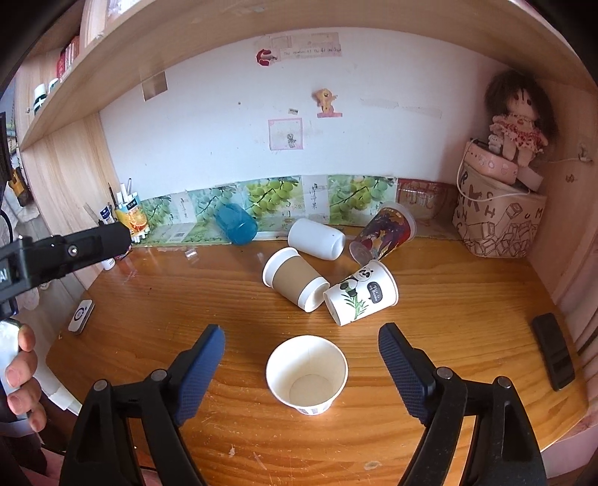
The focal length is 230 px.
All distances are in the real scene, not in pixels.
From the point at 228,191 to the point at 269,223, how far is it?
0.129 metres

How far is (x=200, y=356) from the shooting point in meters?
0.083

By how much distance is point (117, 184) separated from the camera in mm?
508

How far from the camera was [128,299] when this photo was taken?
38.2cm

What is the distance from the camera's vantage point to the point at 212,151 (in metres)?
0.456

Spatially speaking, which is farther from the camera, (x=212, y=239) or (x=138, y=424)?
(x=212, y=239)

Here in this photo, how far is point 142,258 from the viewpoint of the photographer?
0.492 meters

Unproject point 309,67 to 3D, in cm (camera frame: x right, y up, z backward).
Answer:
(1.3, 37.0, -31.9)

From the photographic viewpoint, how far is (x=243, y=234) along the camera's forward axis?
45.4cm

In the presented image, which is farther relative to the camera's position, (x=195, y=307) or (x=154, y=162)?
(x=154, y=162)

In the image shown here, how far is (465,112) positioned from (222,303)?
60.8cm

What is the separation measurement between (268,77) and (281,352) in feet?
1.536

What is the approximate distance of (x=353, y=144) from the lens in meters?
0.417

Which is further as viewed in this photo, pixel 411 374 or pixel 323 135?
pixel 323 135

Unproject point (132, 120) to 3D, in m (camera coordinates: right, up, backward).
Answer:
(-0.445, 0.375, -0.391)

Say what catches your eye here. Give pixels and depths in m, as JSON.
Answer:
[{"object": "table", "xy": [448, 337], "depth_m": 0.269}, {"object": "upright checked cup", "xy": [306, 374], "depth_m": 0.253}]

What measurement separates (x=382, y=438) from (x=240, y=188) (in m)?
0.544

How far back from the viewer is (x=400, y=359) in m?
0.083
